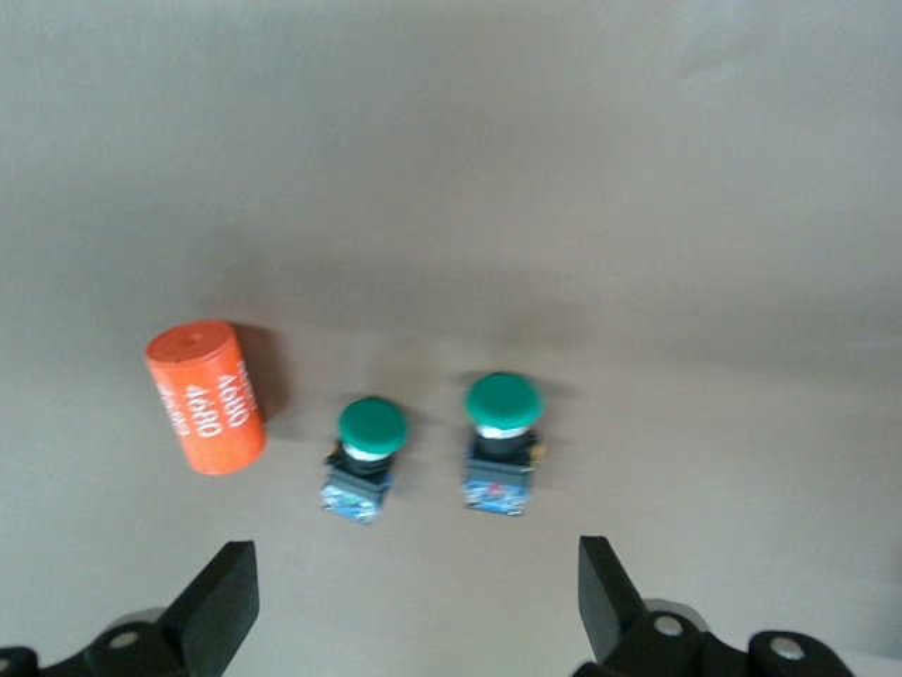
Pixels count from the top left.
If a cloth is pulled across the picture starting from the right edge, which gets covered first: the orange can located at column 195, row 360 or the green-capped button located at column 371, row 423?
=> The green-capped button.
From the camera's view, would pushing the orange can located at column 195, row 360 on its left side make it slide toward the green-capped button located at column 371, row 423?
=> Yes.
